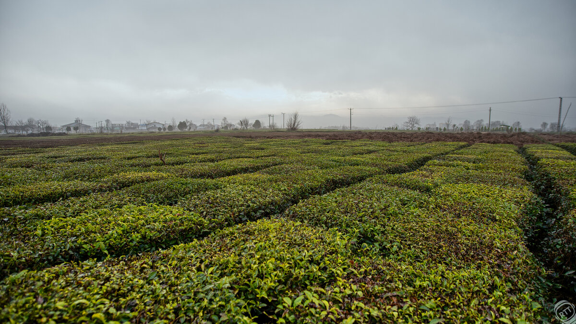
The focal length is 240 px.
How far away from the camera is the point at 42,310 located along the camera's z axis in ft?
7.98

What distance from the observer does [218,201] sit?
22.7 ft

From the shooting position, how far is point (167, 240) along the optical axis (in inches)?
205

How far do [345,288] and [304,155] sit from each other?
13.8 metres

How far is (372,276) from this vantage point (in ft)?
12.3

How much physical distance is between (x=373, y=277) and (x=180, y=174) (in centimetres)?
978

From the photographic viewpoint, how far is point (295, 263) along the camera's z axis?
3.89m

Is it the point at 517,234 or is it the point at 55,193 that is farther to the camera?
the point at 55,193

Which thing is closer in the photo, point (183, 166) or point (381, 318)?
point (381, 318)

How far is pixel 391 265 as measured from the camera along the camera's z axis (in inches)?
157

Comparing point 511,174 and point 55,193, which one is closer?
point 55,193

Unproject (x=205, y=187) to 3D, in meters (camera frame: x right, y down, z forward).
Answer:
(-2.90, 0.90, 8.58)

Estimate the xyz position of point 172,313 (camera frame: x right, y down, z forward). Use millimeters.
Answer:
(-1320, 1728, 2781)

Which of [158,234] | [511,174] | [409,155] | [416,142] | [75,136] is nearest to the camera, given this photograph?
[158,234]

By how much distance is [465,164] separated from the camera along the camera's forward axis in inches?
516

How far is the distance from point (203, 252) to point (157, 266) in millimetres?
731

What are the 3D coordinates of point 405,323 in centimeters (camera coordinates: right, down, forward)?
(137, 188, 284)

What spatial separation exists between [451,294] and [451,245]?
1531mm

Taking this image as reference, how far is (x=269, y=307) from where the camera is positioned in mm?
3533

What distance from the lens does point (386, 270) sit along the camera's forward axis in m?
3.80

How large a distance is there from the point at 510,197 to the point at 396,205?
372 cm

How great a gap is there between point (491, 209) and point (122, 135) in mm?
74623

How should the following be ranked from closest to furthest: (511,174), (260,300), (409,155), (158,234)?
(260,300) < (158,234) < (511,174) < (409,155)
